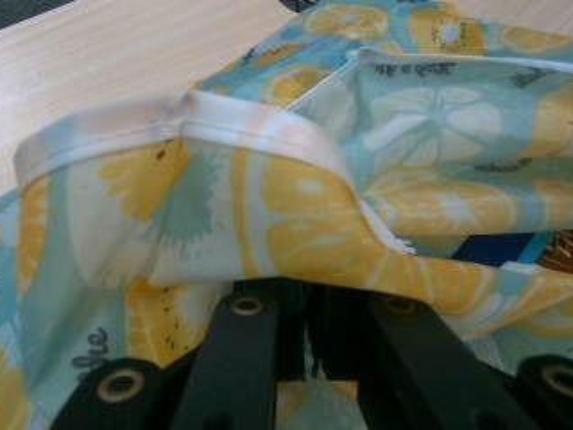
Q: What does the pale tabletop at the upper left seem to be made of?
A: It seems to be made of light wood or a wood-look laminate.
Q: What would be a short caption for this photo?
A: Robot gripper at a fruit-print fabric item
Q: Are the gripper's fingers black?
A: Yes, the gripper's fingers are black.
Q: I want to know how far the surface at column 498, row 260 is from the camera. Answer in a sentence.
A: Looking through the camera, the surface at column 498, row 260 is about 0.141 m away.
